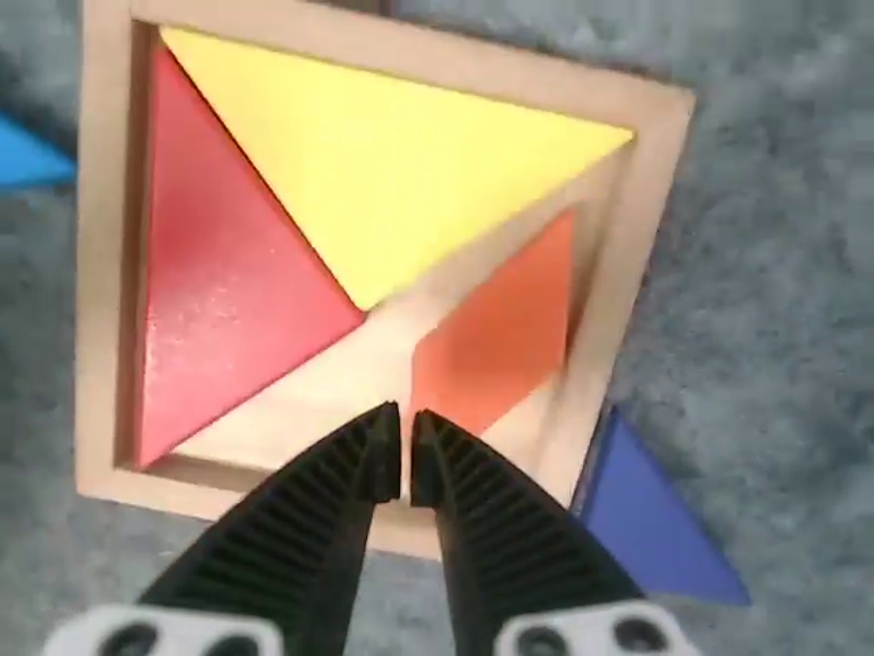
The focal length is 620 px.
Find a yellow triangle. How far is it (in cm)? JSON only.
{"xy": [384, 179], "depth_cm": 13.4}
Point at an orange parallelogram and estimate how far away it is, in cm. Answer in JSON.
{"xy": [499, 330], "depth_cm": 14.4}
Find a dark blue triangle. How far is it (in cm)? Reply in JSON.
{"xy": [649, 525], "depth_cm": 15.4}
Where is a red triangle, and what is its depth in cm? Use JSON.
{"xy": [226, 293], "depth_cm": 14.4}
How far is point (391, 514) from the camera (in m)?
0.158
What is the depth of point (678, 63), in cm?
13.1
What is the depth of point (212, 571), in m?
0.083
